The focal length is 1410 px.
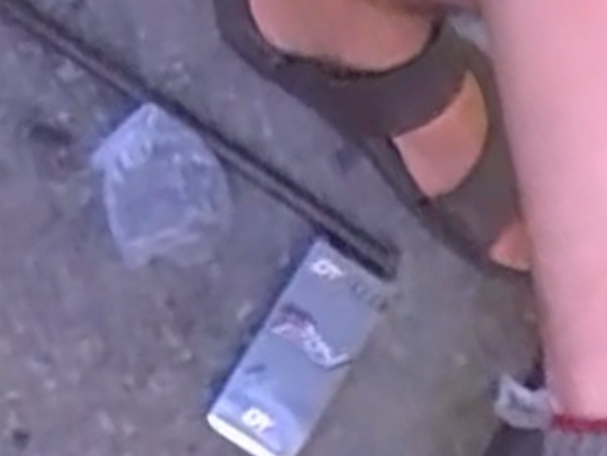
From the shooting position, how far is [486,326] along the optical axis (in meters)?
0.866

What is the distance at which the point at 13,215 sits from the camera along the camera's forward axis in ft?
2.781

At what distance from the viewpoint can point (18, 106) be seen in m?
0.865

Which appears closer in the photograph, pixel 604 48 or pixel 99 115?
pixel 604 48

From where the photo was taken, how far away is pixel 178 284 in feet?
2.797

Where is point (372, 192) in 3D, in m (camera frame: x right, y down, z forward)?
(0.042, -0.022, 0.886)

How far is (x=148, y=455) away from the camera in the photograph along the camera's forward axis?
82.6 cm

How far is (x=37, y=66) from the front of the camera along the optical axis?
0.871 meters

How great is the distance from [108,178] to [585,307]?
1.715 feet

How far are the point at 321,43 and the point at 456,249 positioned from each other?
0.502 feet

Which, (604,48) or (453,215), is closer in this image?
(604,48)

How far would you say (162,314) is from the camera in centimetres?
84.7

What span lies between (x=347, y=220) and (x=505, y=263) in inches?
3.88

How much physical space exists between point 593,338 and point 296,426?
486mm

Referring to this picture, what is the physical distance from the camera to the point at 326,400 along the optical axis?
82.3cm

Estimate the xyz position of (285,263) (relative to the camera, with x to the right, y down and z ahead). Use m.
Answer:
(-0.011, 0.021, 0.865)

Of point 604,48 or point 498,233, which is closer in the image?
point 604,48

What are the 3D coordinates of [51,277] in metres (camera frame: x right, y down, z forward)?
(-0.152, 0.030, 0.842)

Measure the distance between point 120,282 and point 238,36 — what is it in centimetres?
17.0

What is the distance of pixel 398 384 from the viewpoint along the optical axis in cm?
86.0

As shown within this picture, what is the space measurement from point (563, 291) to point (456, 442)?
1.684 feet
